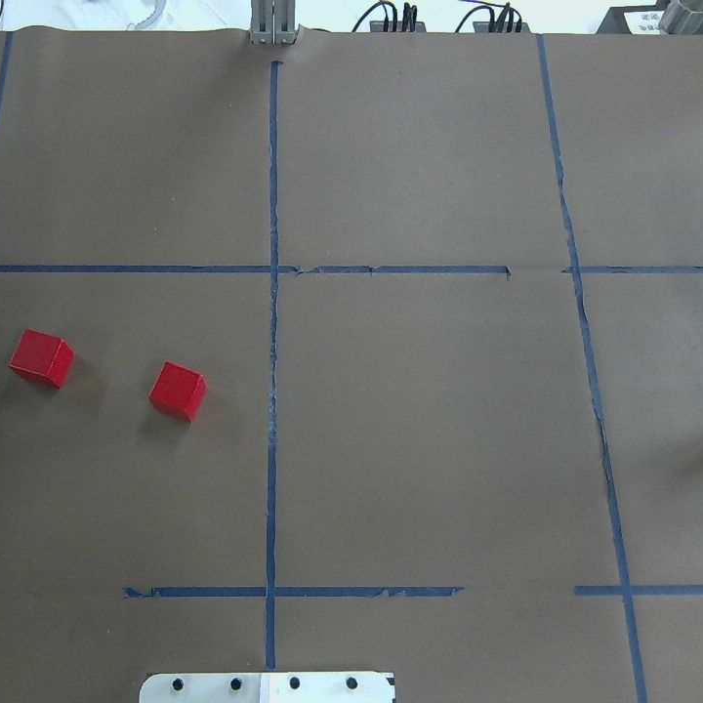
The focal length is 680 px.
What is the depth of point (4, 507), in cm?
78.9
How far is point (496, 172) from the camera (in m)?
0.954
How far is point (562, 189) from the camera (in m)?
0.939
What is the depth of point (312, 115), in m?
0.984
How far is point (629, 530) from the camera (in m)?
0.788
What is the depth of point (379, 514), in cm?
78.9
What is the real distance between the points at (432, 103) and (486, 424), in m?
0.478
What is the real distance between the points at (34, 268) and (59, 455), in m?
0.254
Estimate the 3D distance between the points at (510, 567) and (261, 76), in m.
0.753
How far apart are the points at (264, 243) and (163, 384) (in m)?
0.244
